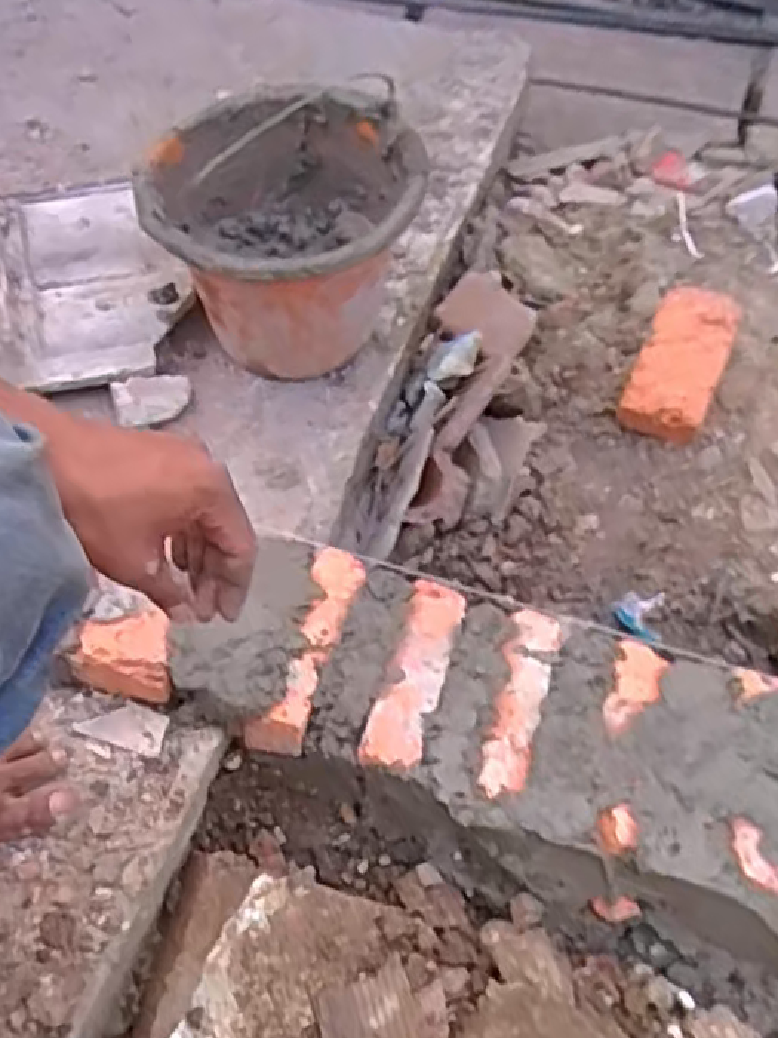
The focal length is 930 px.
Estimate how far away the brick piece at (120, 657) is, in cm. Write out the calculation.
Edges: (68, 657), (168, 657)
Physical span ≈ 7.4 cm
Span in the image = 168 - 68 = 100 px
Distance = focal length * physical span / span in the image = 930 * 7.4 / 100 = 68.8 cm
